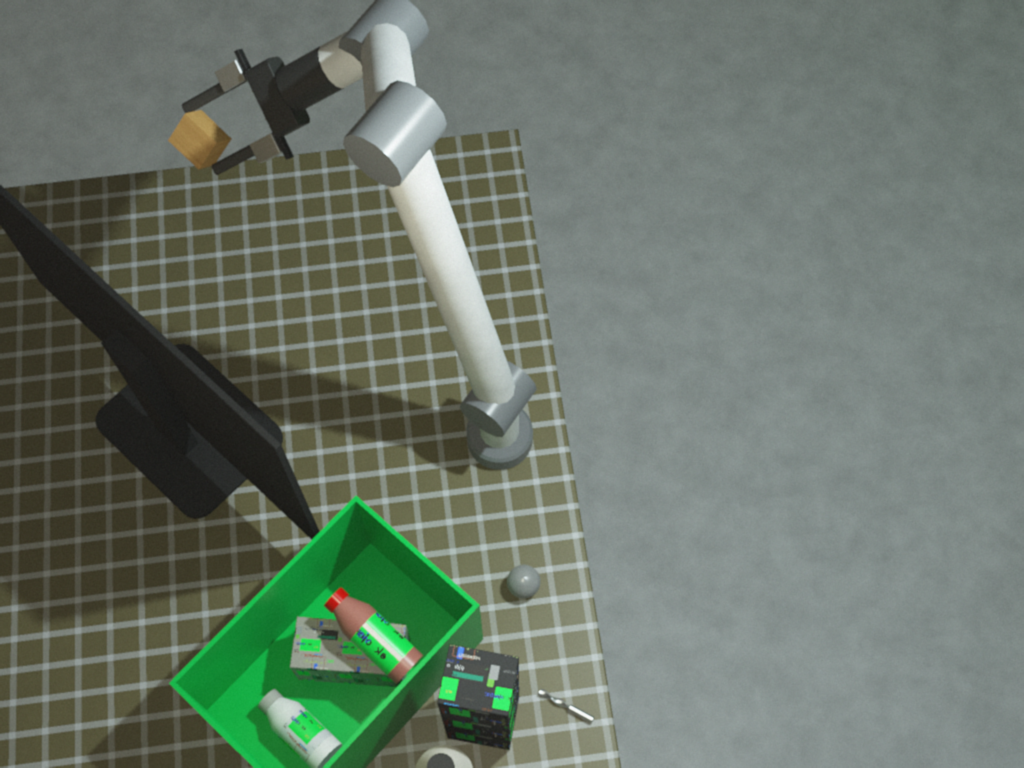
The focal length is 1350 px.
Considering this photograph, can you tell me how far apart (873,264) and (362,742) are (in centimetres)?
187.2

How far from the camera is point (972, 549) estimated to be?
271.9 centimetres

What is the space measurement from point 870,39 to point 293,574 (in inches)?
88.43

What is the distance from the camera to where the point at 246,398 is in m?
1.836

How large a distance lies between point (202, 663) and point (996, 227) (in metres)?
2.169

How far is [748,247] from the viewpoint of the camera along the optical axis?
300.6 cm

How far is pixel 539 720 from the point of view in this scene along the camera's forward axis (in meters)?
1.668

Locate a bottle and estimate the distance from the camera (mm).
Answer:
[373,635], 1580 mm

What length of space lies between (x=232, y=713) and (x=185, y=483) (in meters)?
0.312

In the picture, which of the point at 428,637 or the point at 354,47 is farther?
the point at 428,637

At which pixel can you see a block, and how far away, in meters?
(199, 139), 1.557 meters

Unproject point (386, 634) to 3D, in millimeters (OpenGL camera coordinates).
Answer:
(-147, -294, -1584)

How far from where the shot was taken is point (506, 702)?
144.9cm

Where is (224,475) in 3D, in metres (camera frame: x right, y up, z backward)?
(-0.382, -0.121, -1.791)

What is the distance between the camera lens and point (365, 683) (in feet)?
5.494

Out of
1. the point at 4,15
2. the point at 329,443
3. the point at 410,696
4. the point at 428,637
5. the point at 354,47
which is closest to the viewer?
the point at 354,47

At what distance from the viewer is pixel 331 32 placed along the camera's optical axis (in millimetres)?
3255

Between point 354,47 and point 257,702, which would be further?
point 257,702

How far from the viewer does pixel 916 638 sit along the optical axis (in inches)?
104.19
